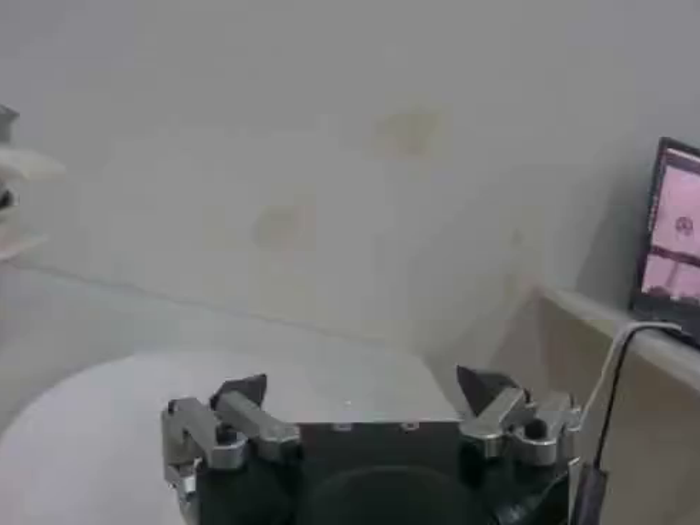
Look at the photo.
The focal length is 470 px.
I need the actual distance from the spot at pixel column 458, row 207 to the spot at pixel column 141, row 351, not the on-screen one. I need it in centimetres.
45.9cm.
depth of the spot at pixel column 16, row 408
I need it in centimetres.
36.0cm.
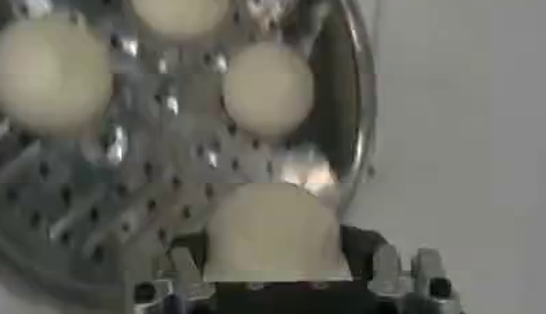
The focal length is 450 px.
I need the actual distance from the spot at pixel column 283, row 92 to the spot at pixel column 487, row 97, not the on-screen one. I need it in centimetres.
45.2cm.
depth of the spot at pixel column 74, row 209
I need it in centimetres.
30.1cm.
